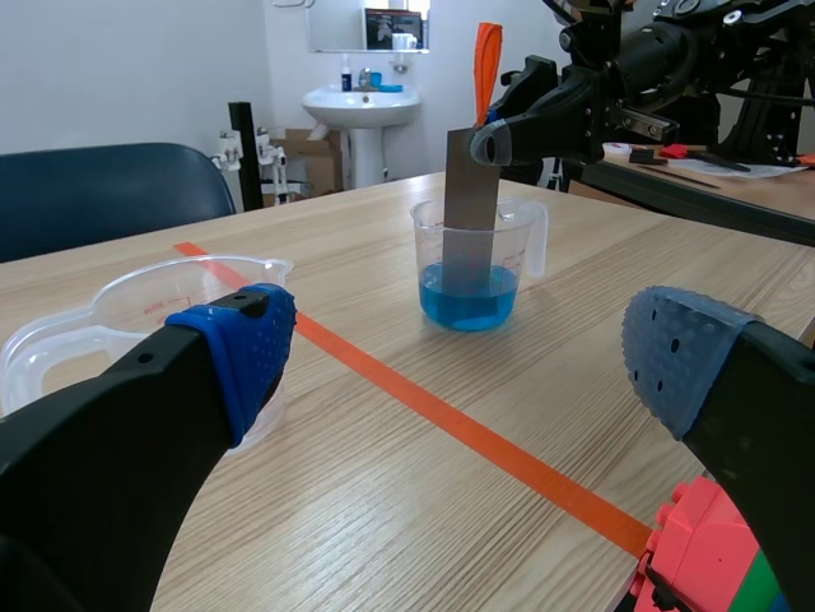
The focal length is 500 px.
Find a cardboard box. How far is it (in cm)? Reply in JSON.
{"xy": [321, 153], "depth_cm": 255.2}
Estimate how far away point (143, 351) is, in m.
0.085
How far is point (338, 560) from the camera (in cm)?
21.4
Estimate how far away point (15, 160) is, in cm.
62.5
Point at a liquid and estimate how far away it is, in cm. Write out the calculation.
Location: (479, 302)
Edges: (420, 296), (513, 299)
Apparent size = sqrt((513 - 420)**2 + (299 - 296)**2) = 93 px
True size ~ 7.1 cm
Depth = focal length * true size / apparent size = 500 * 7.1 / 93 = 38.2 cm
